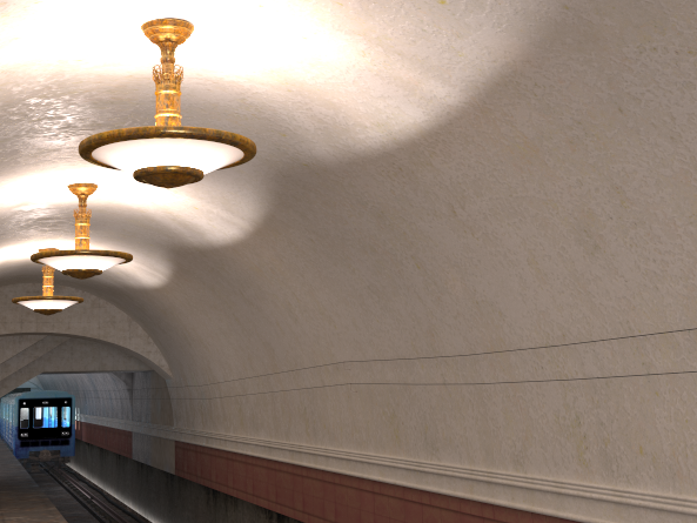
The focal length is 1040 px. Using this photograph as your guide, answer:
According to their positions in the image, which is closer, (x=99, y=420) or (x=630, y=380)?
(x=630, y=380)

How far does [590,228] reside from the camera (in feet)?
20.2

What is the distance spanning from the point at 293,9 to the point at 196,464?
14280 mm

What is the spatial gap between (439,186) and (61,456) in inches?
1326

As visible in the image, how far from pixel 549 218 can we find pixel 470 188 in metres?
0.67

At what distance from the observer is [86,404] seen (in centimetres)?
3607

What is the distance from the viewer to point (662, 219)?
5.57 metres

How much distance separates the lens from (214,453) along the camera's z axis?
57.4 feet

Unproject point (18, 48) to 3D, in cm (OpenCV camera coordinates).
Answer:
(-188, -121, 583)

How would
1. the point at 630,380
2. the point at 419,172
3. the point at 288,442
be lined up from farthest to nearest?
1. the point at 288,442
2. the point at 419,172
3. the point at 630,380

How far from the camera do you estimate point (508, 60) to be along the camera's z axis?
5442 mm

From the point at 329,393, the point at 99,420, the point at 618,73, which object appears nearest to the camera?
the point at 618,73

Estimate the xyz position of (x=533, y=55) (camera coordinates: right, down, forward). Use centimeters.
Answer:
(93, -104, 529)

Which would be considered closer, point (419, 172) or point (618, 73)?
point (618, 73)

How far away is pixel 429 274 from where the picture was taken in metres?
8.29

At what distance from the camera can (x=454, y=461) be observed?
8.92 meters

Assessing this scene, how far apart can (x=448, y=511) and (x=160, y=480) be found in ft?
48.9

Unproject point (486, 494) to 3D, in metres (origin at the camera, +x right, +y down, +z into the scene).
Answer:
(1.09, 1.84, 8.37)

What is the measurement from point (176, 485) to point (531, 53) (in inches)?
682

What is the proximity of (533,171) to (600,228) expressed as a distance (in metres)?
0.51

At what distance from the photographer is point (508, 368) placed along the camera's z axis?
25.6 feet

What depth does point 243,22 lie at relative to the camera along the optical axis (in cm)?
594

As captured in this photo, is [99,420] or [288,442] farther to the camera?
[99,420]
